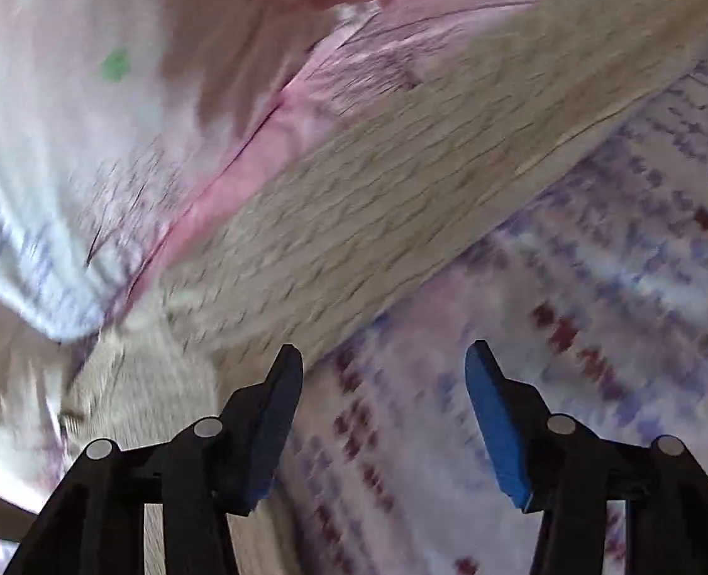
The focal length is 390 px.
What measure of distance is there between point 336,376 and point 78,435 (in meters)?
0.426

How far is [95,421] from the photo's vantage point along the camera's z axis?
34.9 centimetres

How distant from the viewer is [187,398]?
23.1cm

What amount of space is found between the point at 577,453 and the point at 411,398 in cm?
8.6

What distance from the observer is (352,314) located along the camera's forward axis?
6.98 inches

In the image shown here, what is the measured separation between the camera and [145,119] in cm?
22.5

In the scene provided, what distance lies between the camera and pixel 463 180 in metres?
0.158

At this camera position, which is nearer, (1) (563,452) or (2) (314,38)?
(1) (563,452)

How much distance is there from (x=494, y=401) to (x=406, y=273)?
0.083 meters

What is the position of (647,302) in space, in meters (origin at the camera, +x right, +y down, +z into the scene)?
(0.096, 0.007, 0.101)

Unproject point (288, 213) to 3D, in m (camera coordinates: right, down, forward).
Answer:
(-0.039, -0.044, 0.225)

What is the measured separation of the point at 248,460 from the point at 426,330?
0.094 m

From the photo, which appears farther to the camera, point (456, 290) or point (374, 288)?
point (374, 288)

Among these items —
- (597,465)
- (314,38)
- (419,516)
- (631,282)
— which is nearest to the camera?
(597,465)

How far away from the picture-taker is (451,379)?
0.457 ft

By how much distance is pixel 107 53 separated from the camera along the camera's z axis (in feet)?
0.612

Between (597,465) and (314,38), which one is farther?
(314,38)

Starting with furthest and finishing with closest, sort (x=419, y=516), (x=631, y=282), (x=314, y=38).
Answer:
(x=314, y=38), (x=419, y=516), (x=631, y=282)

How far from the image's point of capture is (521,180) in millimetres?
141

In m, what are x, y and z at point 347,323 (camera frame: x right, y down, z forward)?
(-0.003, 0.017, 0.178)

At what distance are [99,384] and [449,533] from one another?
1.297 feet

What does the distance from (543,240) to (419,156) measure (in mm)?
76

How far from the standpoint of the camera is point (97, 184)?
24.4 centimetres
